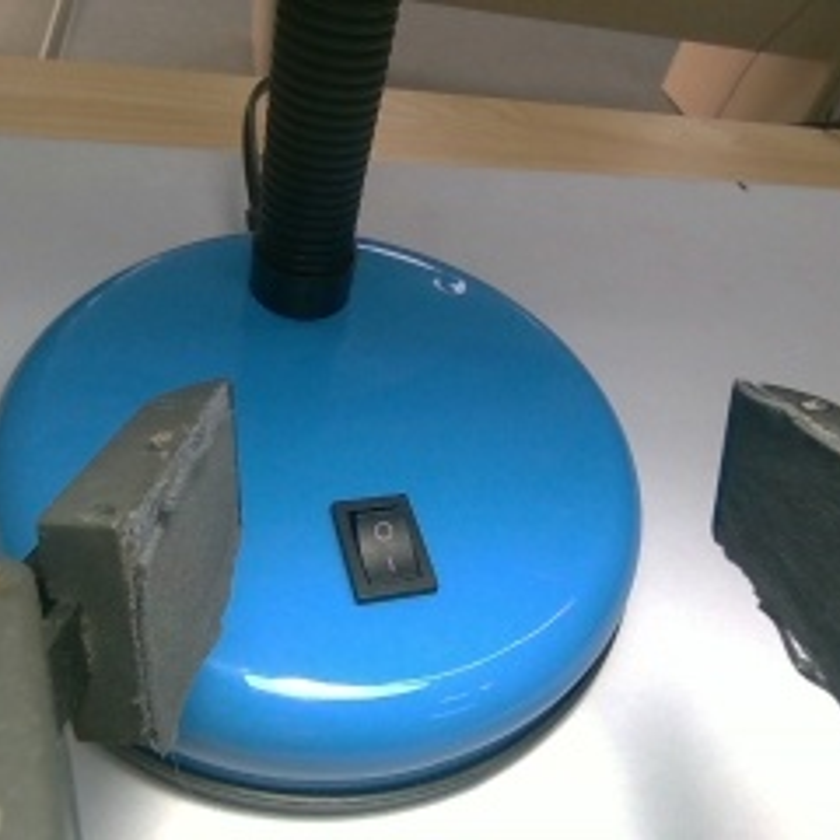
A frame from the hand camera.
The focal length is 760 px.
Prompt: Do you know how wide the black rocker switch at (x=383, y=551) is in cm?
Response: Something like 1.4 centimeters.

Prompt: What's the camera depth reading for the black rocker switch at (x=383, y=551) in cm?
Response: 13.8 centimeters.

